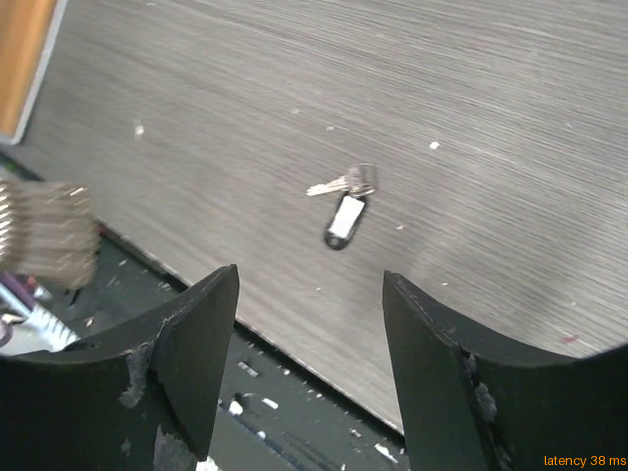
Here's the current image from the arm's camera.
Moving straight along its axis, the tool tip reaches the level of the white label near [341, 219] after 11.2 centimetres.
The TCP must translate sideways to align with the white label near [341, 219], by 2.1 centimetres right.
